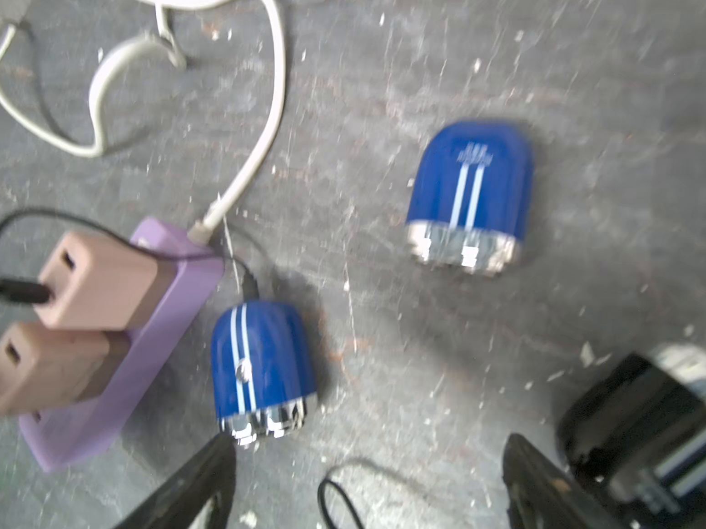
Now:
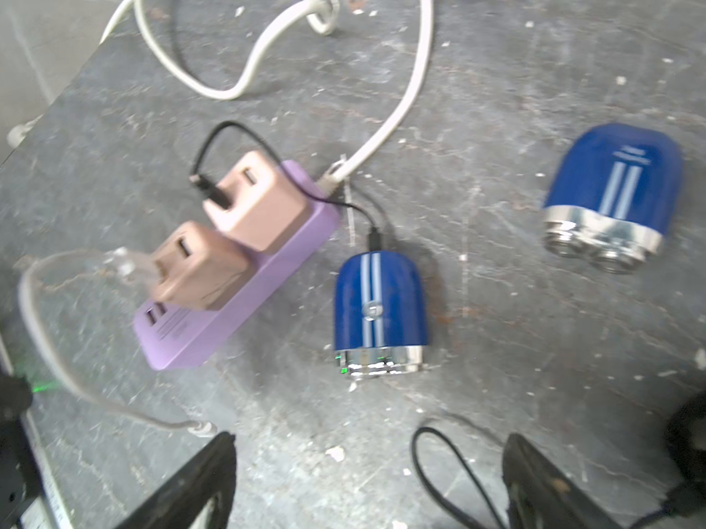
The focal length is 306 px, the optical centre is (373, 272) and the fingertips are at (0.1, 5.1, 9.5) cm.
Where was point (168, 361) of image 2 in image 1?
[57, 459]
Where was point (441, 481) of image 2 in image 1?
out of view
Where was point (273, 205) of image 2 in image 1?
[107, 283]
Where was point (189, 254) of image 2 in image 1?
[19, 360]
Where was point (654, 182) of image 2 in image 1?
[504, 180]
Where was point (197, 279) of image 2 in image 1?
[38, 383]
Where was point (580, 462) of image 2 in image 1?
[483, 486]
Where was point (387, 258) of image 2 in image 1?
[260, 306]
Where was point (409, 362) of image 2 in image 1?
[292, 417]
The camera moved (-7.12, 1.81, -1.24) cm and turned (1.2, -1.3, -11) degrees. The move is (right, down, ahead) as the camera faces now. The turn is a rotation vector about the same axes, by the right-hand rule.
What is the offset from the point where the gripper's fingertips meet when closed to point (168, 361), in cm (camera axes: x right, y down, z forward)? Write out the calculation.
Match in image 1: (57, 459)
Lens distortion: small
With the camera's turn undone = (57, 459) rotated by (-1.2, 1.3, 11) degrees = (38, 401)
Parallax in x = 38 − 168 = -130 px
Pixels from centre = 38 − 373 = -335 px
Depth = (focal length × move right − pixels from centre × move ahead) ÷ parallax = (306 × (-7.12) − (-335) × (-1.24)) ÷ (-130) = (-2178.72 − 415.4) ÷ (-130) = -2594.12 ÷ (-130) = 20.0 cm
Right of the camera ≈ -13.4 cm
Down from the camera ≈ 5.4 cm
From the fingertips = (right, down, depth) − fingertips = (-13.4, 5.4, 20.0) − (0.1, 5.1, 9.5) = (-13.5, 0.3, 10.5) cm
If I closed now, would that point be between the fingertips? no
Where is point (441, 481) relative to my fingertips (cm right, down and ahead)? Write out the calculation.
Match in image 1: out of view, so can't triangulate
Estimated depth ≈ 17.5 cm
Right of the camera ≈ 3.9 cm
Down from the camera ≈ 11.2 cm
From the fingertips = (right, down, depth) − fingertips = (3.9, 11.2, 17.5) − (0.1, 5.1, 9.5) = (3.8, 6.1, 8.0) cm
If I closed now, would that point be between the fingertips? no
